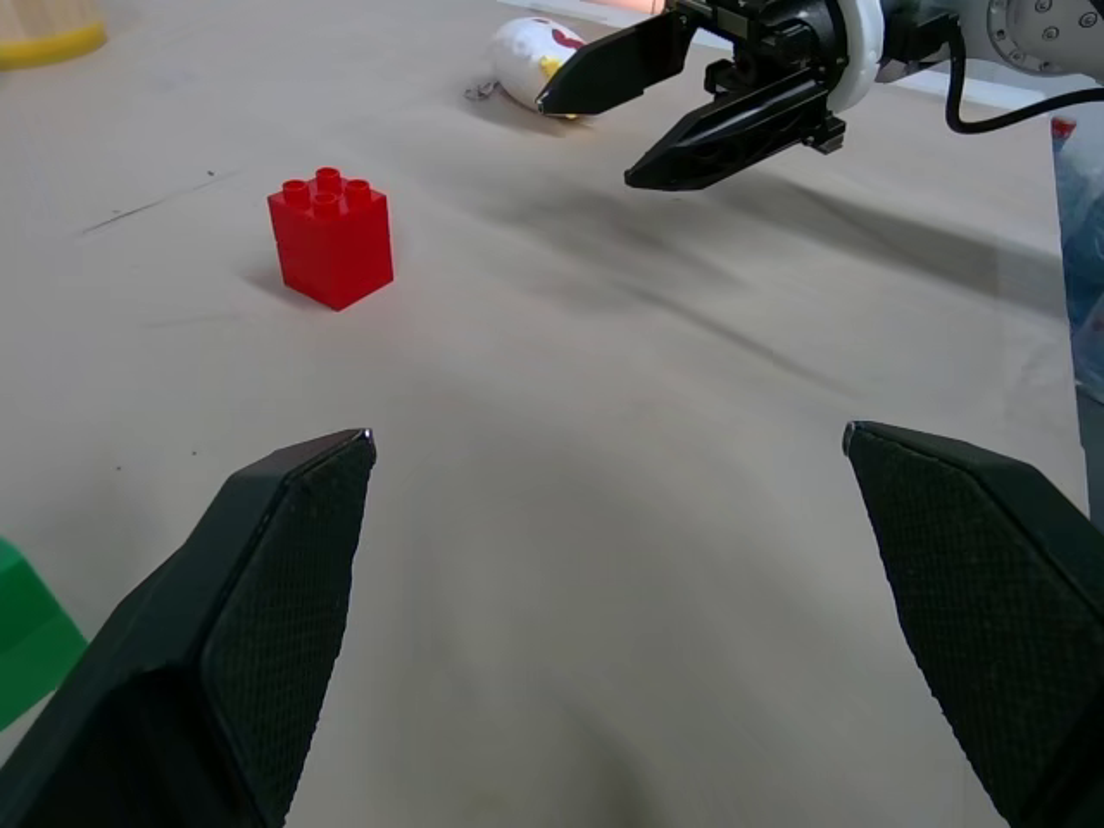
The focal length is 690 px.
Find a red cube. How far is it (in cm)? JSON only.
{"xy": [332, 232], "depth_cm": 23.8}
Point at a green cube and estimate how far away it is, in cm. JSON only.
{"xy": [43, 646], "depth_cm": 13.8}
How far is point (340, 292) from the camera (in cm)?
25.7
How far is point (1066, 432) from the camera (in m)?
0.24
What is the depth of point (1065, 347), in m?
0.29
